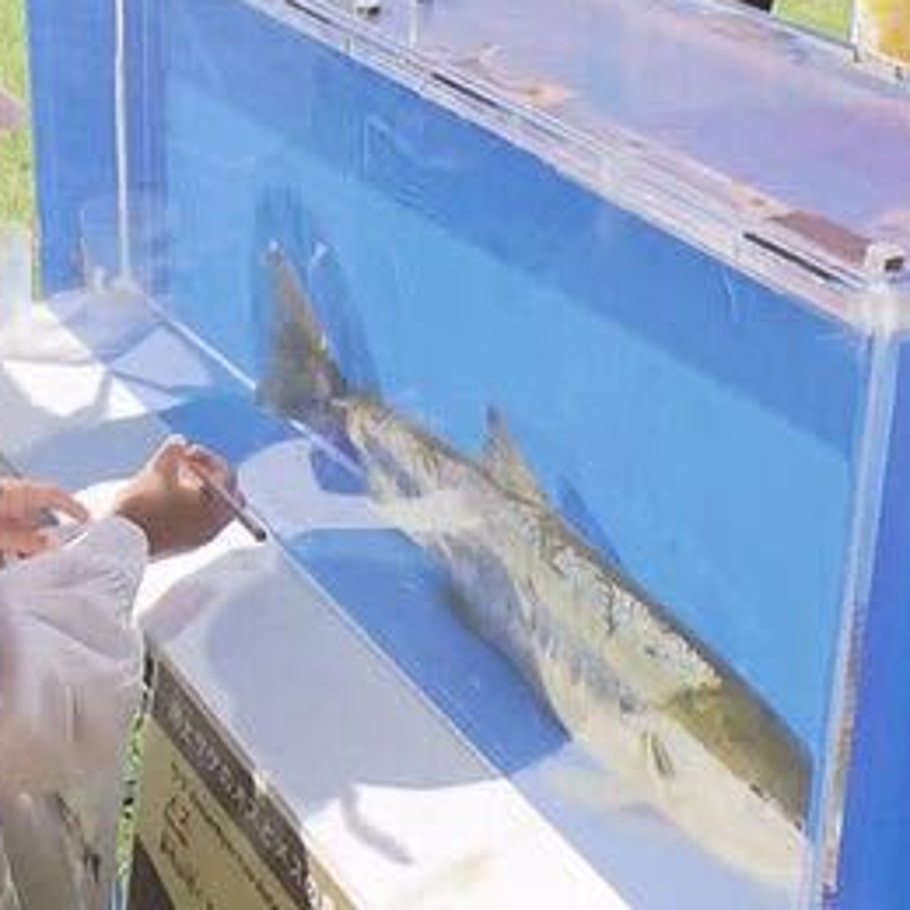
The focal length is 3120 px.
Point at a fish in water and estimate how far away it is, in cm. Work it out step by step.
Location: (561, 614)
Edge pixels: (274, 320), (799, 852)
Size in the image = √((799 − 274)² + (852 − 320)²) = 747 px
Real size ≈ 45.4 cm
Depth = focal length × real size ÷ size in the image = 3120 × 45.4 ÷ 747 = 189.6 cm
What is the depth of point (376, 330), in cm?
211.3
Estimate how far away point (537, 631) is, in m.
1.95
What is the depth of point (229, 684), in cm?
207.2
